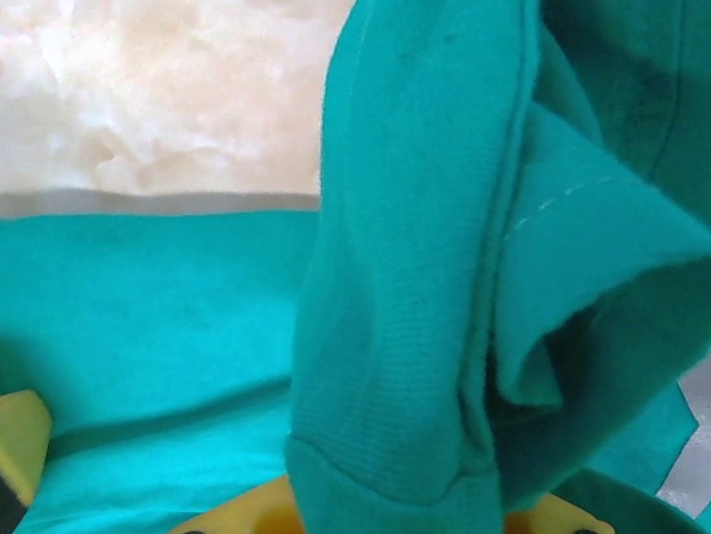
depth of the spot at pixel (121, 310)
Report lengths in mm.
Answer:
186 millimetres.
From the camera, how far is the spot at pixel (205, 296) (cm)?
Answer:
18.5 centimetres.
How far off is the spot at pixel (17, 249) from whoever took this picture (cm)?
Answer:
18.5 centimetres.
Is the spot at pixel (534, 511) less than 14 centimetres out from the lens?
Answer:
Yes.
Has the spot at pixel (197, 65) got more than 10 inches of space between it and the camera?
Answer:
No.
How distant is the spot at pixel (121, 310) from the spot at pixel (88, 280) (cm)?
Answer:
1.6 centimetres.
